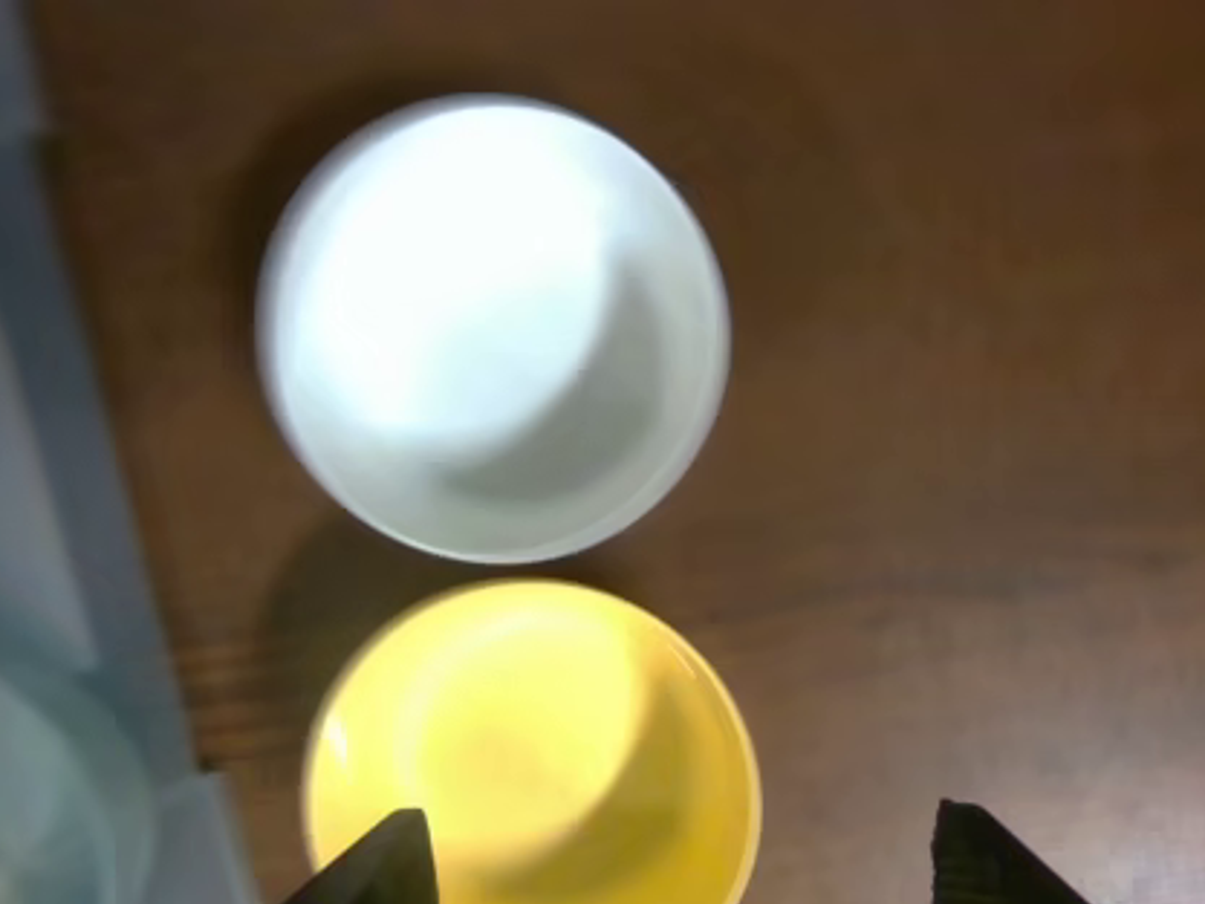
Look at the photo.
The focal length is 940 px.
the yellow bowl at pixel column 527, row 717 z-depth (cm)	29.3
the white bowl at pixel column 492, row 301 distance from viewpoint (cm)	28.8
the white bowl at pixel column 492, row 301 width, estimated (cm)	12.3
spatial distance the white bowl at pixel column 492, row 301 to the yellow bowl at pixel column 527, row 717 (cm)	12.9
